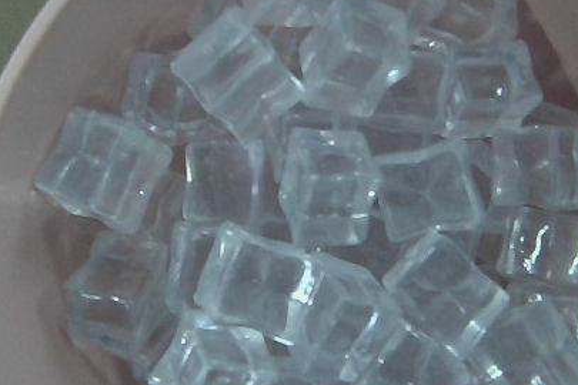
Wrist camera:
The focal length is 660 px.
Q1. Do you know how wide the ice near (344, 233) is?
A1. 24 millimeters

